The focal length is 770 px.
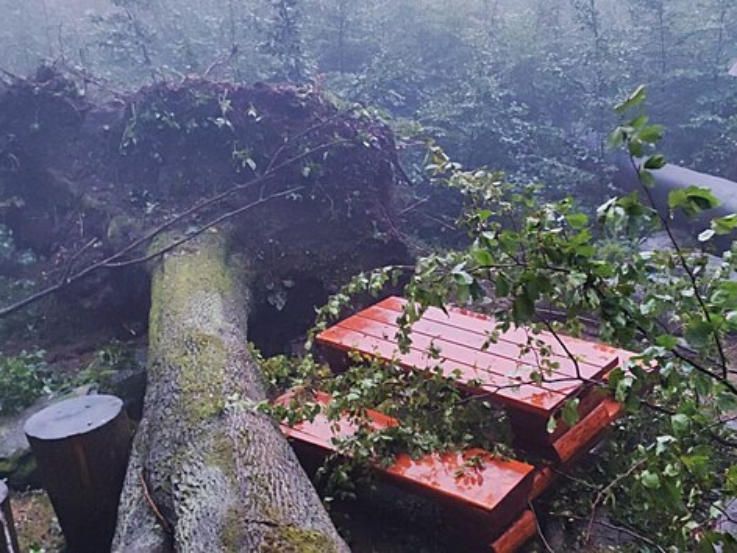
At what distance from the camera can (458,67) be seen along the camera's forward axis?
1010cm

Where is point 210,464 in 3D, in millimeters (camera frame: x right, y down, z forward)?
(-633, 752, 3062)

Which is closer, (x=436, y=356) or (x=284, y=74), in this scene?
(x=436, y=356)

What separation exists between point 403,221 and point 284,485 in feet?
16.0

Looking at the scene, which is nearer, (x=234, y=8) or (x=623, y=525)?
(x=623, y=525)

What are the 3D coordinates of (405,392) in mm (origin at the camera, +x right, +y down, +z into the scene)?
(159, 505, 3328)

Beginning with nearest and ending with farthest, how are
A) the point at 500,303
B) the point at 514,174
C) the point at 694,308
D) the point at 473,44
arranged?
the point at 694,308, the point at 500,303, the point at 514,174, the point at 473,44

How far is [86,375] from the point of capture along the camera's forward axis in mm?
5000

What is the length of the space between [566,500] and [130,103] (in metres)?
4.73

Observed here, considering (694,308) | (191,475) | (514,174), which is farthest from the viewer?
(514,174)

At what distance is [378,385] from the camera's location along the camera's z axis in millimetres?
3248

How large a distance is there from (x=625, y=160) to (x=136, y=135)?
17.2 ft

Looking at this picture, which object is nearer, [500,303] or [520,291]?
[520,291]

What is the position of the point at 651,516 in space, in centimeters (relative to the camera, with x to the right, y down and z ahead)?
(118, 100, 319)

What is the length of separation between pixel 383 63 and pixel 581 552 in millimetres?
7583

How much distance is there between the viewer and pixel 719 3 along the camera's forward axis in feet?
32.4

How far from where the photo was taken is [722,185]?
23.8ft

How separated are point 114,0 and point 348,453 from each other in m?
8.26

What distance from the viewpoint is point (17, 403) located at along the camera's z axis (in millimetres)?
4774

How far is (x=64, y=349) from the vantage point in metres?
5.88

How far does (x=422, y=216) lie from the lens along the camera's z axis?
7804 mm

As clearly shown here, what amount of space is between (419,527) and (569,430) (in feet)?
2.89

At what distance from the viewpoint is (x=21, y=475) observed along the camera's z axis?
430 centimetres
